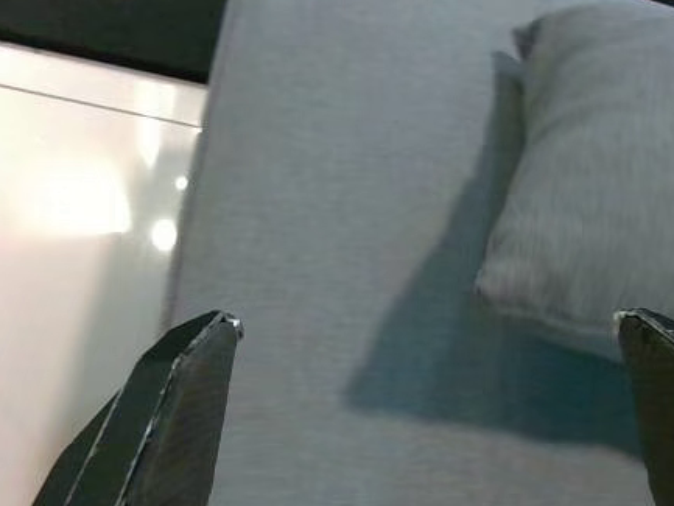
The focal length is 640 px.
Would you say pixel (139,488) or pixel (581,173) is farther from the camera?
Pixel (581,173) is further.
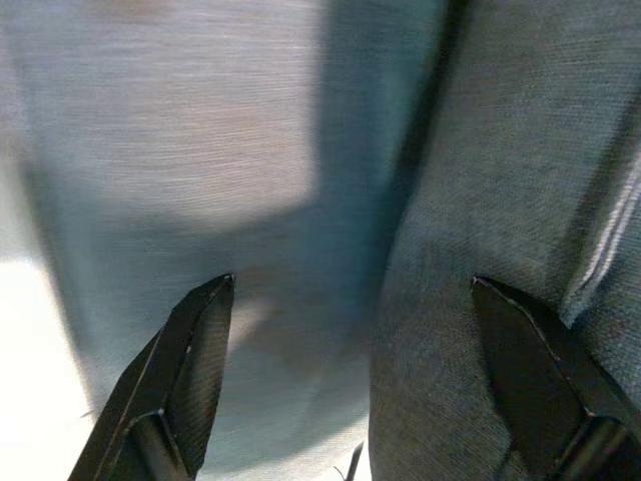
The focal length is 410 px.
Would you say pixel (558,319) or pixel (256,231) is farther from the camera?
Pixel (256,231) is further.
